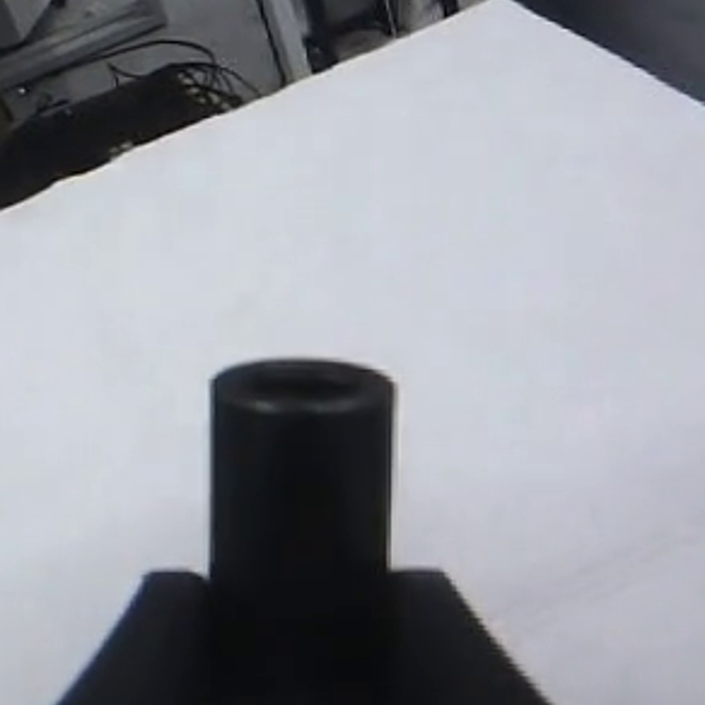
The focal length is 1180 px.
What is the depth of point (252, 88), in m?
2.393
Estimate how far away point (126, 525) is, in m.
0.432
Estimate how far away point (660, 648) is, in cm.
33.3
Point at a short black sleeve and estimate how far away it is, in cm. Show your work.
Location: (300, 508)
Endpoints: (212, 553), (388, 556)
Size in the image = √((388 - 212)² + (556 - 553)²) = 176 px
Physical size ≈ 1.6 cm
Distance from the camera = focal length · physical size / size in the image = 1180 · 1.6 / 176 = 10.7 cm
